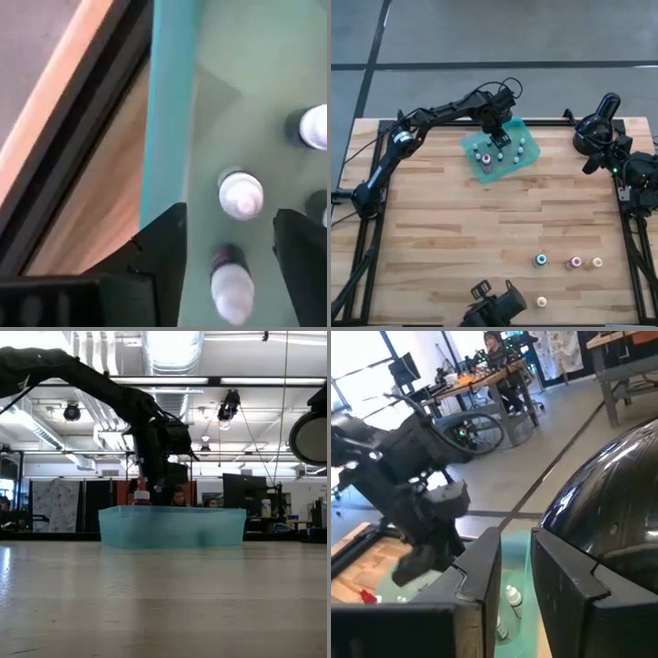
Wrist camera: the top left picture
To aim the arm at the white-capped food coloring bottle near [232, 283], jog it 0.1 cm left and 2.7 cm down.
